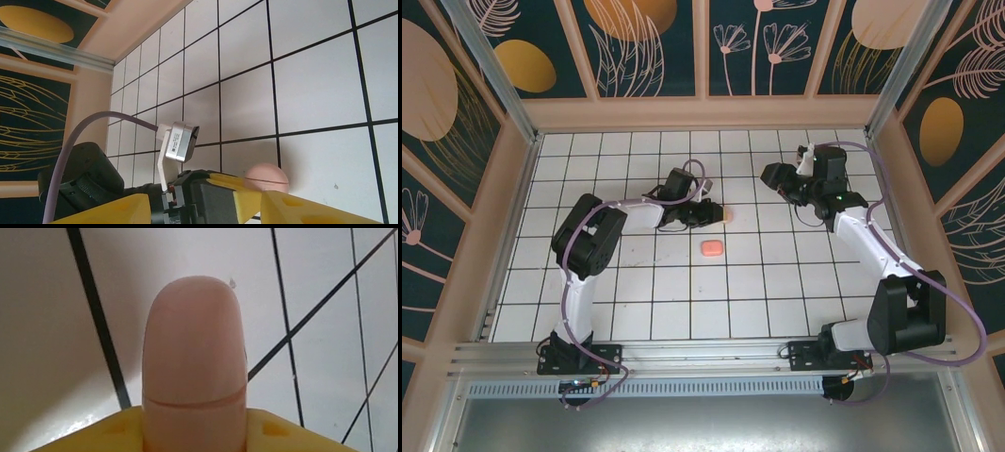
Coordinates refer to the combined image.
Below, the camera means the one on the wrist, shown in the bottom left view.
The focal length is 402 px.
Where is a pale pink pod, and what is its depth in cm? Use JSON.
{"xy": [192, 374], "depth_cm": 7.4}
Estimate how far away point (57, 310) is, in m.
0.10
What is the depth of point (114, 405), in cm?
11.5
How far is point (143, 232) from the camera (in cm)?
12.1
